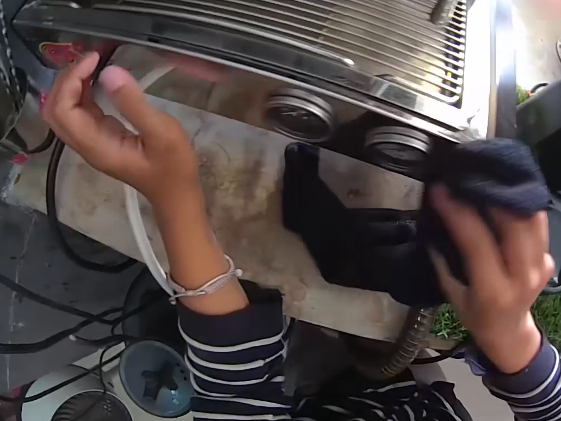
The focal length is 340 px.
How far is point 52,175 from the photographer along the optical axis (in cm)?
25.9

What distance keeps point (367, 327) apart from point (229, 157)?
0.634 feet

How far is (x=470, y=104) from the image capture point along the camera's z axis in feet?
0.51

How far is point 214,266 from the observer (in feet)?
0.78

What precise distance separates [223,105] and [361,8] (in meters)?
0.17

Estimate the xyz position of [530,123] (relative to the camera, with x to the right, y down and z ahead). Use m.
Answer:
(0.246, -0.085, 0.256)

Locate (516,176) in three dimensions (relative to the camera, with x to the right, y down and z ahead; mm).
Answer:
(120, -16, 140)

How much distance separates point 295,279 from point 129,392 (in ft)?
0.82

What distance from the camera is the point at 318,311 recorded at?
0.905ft

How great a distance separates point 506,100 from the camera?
0.17 m

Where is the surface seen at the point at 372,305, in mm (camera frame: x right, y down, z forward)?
(79, 85, 280)

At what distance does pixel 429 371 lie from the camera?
1.421 feet

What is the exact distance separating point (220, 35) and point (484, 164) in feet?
0.50

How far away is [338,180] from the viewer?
0.30m

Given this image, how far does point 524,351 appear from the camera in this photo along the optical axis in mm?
177

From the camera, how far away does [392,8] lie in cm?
16.4
